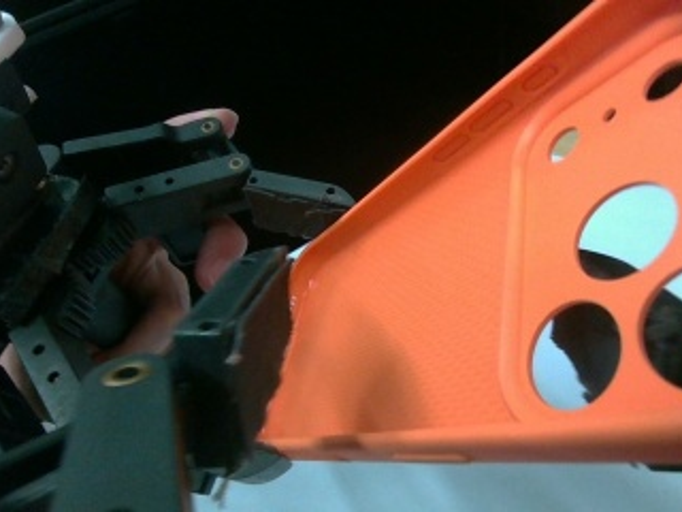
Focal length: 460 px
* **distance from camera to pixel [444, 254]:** 0.093 m
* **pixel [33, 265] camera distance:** 0.129 m
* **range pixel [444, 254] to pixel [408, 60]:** 1.138 m
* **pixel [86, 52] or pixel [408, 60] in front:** Pixel [86, 52]
